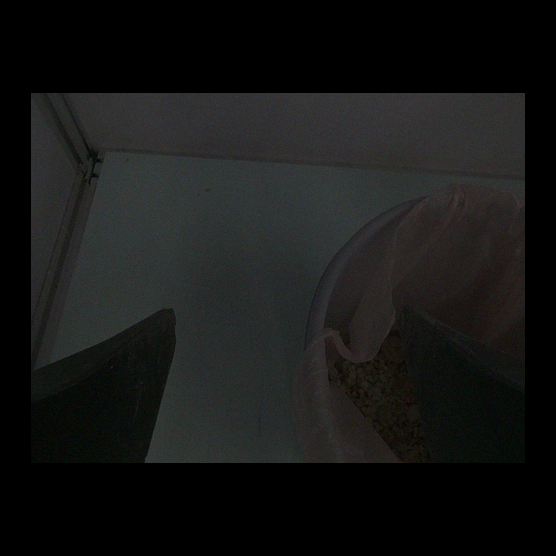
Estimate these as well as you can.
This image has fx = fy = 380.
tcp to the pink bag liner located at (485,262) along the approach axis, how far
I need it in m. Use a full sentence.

The axial distance from the jaws to the pink bag liner located at (485,262) is 0.09 m.

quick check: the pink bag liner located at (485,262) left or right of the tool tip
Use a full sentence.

From the hand's current position, the pink bag liner located at (485,262) is to the right.

